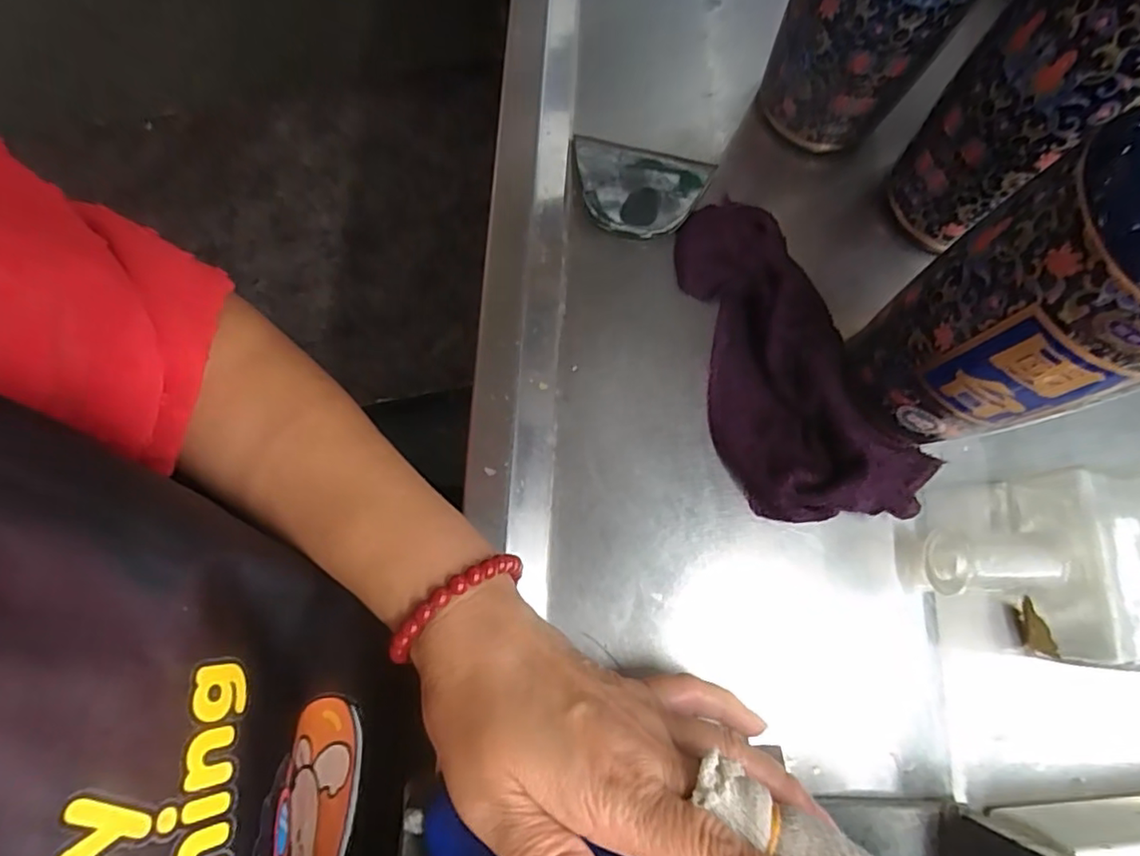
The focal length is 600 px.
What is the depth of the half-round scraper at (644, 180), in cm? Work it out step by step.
Opposite edges: (573, 138), (715, 170)
True size ≈ 8.3 cm
Apparent size = √((715 − 573)² + (170 − 138)²) = 146 px
Depth = focal length × true size ÷ apparent size = 600 × 8.3 ÷ 146 = 34.1 cm
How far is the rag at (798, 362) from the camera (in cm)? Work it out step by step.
Opposite edges: (697, 210), (909, 519)
True size ≈ 19.4 cm
Apparent size = √((909 − 697)² + (519 − 210)²) = 375 px
Depth = focal length × true size ÷ apparent size = 600 × 19.4 ÷ 375 = 31.0 cm
